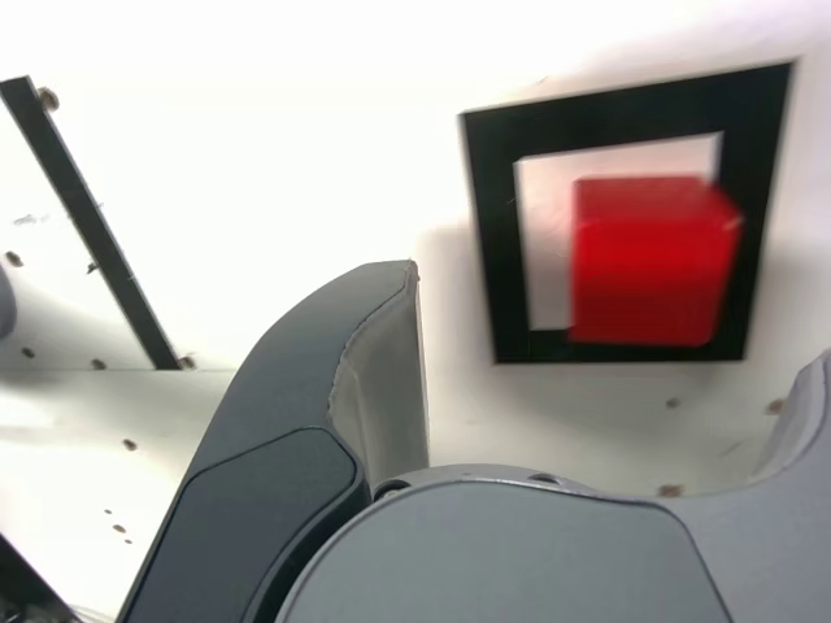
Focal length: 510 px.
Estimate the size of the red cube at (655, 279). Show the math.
True span ≈ 5.4 cm
Endpoints: (653, 344), (659, 178)
Span in the image = √((659 - 653)² + (344 - 178)²) = 166 px
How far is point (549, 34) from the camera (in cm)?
15.3
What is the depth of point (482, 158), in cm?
17.8
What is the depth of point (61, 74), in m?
0.200
